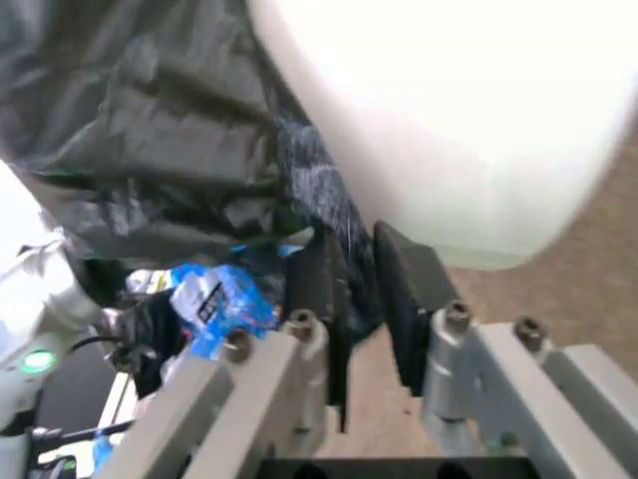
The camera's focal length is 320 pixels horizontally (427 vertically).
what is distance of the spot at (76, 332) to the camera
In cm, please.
29.9 cm
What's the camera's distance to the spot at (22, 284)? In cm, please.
27.9 cm
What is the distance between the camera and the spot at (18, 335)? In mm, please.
272 mm
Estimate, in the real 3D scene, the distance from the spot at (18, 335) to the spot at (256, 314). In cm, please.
46.9 cm
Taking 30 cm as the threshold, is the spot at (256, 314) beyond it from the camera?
yes
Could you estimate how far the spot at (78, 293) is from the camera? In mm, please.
289 mm
